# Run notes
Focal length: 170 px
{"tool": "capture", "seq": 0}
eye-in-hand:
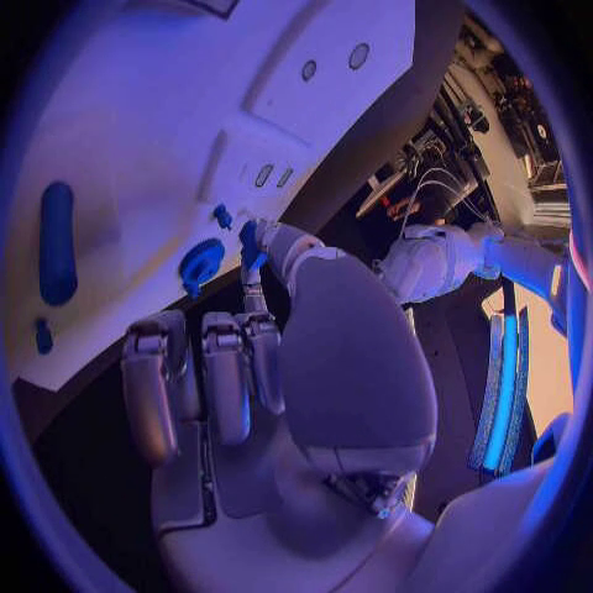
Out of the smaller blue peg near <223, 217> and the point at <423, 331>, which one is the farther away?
point at <423, 331>
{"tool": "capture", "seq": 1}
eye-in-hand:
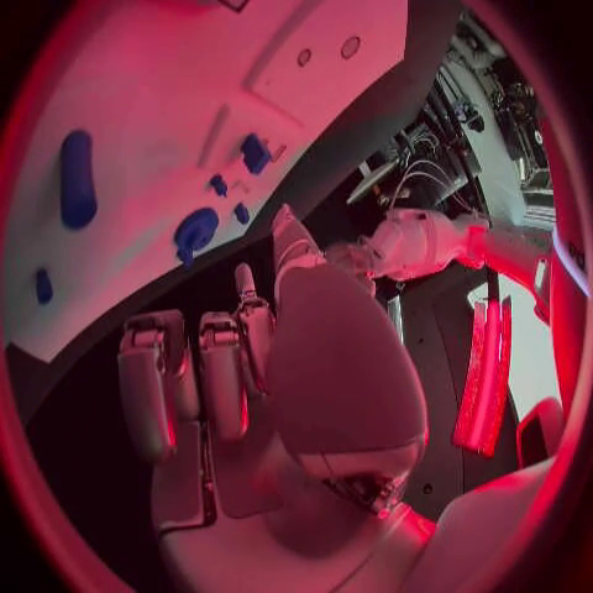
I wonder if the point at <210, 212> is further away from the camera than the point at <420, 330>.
Nope
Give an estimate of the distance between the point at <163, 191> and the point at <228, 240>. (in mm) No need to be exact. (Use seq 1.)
218
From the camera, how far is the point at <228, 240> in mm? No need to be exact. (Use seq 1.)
319
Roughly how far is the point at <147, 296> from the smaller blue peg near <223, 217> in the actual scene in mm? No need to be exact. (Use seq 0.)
117
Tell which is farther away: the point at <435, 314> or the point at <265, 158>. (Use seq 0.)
point at <435, 314>
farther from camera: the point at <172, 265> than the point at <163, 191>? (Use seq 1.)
Yep
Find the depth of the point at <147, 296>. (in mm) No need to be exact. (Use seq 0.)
150
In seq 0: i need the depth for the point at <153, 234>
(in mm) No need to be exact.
99
